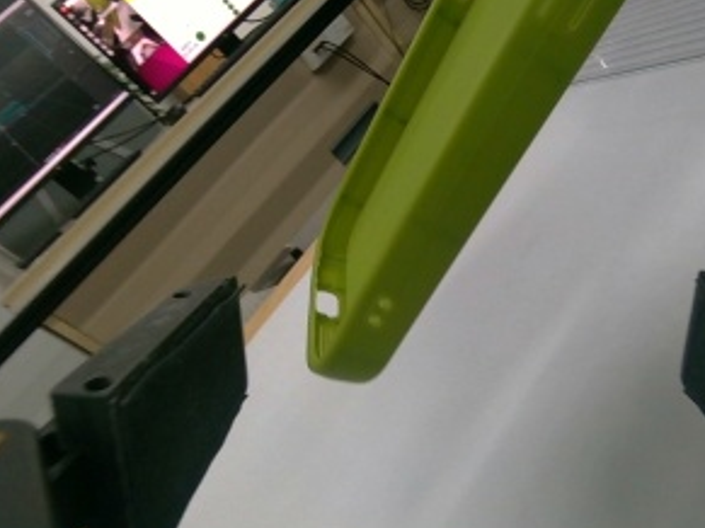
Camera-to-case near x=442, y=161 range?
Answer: Approximately 9.2 centimeters.
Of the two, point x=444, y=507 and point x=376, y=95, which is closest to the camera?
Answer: Point x=444, y=507.
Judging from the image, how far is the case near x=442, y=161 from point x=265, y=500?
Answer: Approximately 24.3 centimeters.
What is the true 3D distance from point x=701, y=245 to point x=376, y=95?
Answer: Approximately 148.7 centimeters.
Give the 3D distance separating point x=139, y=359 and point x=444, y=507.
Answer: Approximately 15.9 centimeters.
